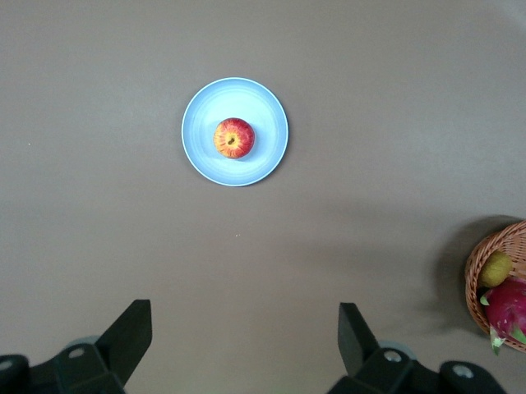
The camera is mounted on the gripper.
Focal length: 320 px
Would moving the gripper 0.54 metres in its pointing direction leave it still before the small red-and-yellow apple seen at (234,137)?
no
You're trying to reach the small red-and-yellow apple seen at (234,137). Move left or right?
left
